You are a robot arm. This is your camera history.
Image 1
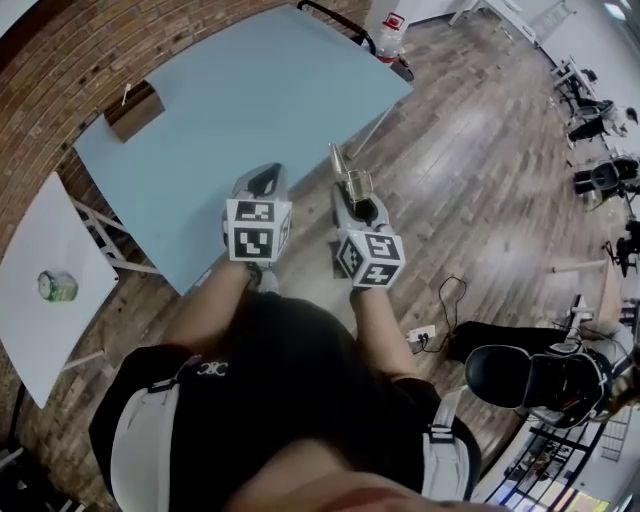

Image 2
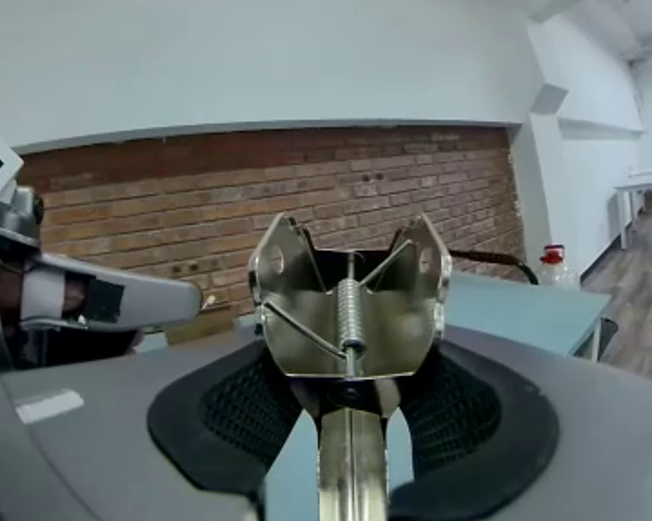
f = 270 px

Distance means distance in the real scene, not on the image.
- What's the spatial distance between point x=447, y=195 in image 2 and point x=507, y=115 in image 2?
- About 62.6 centimetres
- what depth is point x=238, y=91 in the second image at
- About 73.9 centimetres
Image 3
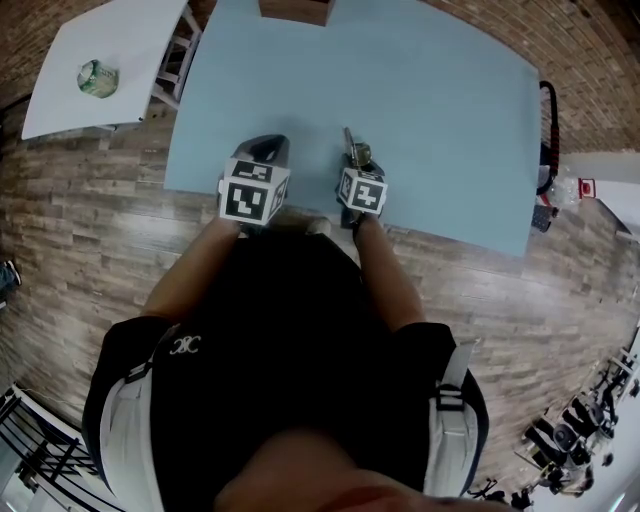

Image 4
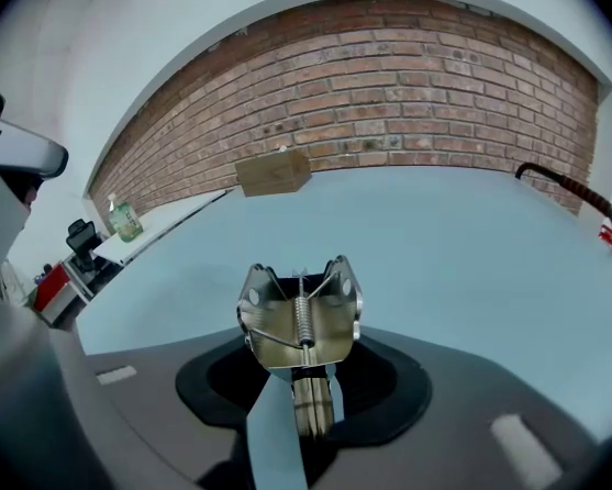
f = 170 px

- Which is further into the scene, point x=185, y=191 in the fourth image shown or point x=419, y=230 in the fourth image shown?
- Point x=185, y=191 in the fourth image shown
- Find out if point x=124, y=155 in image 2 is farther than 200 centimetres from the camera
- Nope
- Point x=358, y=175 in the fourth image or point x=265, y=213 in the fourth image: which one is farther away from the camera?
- Point x=358, y=175 in the fourth image
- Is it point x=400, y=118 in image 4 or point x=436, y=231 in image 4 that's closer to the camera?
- Point x=436, y=231 in image 4
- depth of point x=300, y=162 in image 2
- About 98.0 centimetres
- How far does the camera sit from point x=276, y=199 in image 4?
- About 42.6 centimetres
